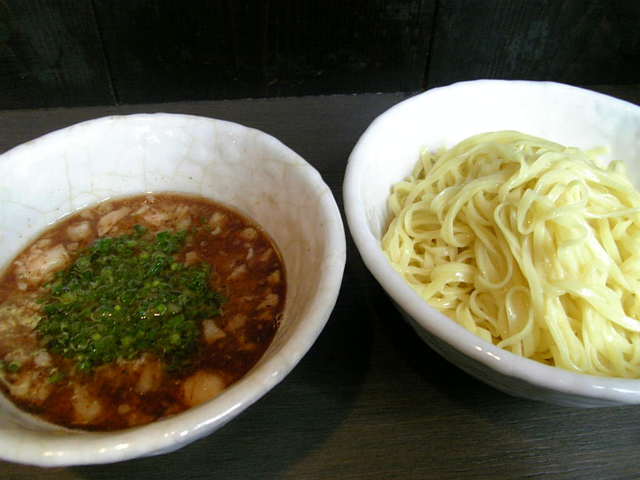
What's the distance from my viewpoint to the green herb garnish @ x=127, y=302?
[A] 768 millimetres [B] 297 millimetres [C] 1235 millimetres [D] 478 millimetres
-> [B]
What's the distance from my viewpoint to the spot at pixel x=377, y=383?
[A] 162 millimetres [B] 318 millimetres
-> [B]
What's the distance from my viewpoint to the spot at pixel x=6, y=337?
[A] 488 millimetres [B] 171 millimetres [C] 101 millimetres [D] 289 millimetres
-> [D]
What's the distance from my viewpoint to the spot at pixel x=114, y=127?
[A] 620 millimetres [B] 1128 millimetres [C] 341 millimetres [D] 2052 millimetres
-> [C]
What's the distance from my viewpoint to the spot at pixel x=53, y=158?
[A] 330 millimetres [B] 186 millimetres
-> [A]
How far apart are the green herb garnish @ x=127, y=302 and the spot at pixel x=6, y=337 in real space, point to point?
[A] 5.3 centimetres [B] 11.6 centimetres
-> [A]
